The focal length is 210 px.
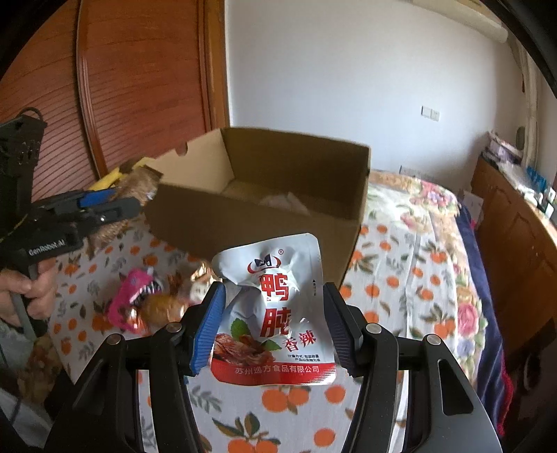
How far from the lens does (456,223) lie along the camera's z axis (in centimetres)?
75.1

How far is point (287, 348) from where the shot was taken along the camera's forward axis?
95 mm

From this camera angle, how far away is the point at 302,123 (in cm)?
183.3

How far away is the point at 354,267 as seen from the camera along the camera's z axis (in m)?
0.279

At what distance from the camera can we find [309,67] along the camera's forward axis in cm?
145.4

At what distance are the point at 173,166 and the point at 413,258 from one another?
41.8 cm

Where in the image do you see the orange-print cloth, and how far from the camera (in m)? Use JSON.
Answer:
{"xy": [400, 278], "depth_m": 0.258}

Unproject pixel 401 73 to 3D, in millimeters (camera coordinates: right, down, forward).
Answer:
(1041, -1268, 1141)

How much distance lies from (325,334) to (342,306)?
0.025 meters

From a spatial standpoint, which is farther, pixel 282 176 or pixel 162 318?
pixel 282 176

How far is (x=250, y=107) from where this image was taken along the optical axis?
1.933 metres

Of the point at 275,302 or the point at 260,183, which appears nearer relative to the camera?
the point at 275,302

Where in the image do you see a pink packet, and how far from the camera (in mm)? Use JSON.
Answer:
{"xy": [130, 296], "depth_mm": 198}

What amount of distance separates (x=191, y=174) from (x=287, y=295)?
0.327 meters

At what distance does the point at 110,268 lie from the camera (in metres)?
0.274

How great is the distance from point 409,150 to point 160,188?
77.61 inches

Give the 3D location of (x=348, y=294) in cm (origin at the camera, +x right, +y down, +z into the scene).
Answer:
(9.4, 7.8, 24.7)

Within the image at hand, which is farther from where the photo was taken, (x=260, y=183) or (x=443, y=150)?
(x=443, y=150)

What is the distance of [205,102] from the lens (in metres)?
1.014
